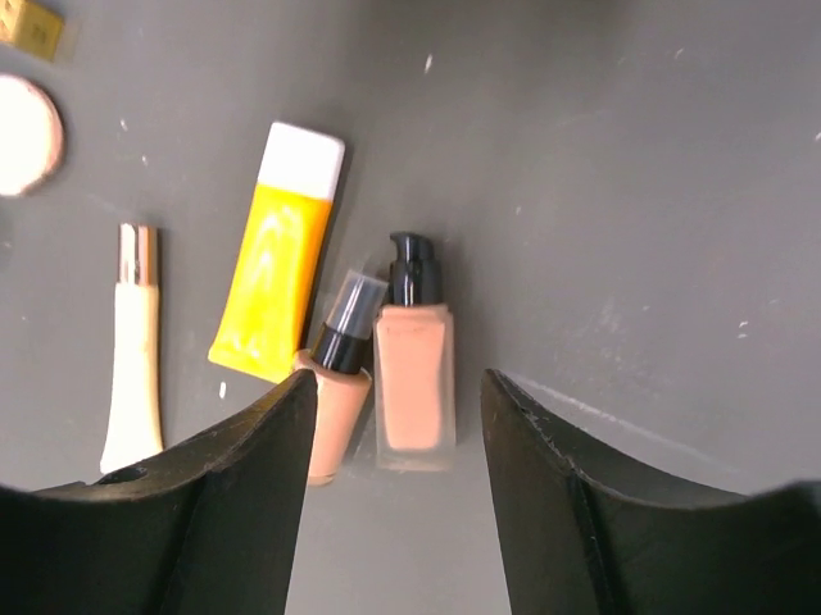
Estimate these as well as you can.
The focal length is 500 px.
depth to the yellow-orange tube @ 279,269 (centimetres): 23
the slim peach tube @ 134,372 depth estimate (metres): 0.25
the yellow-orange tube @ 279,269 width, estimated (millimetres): 36
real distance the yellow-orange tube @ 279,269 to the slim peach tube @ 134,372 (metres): 0.09
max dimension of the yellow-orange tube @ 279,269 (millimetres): 117
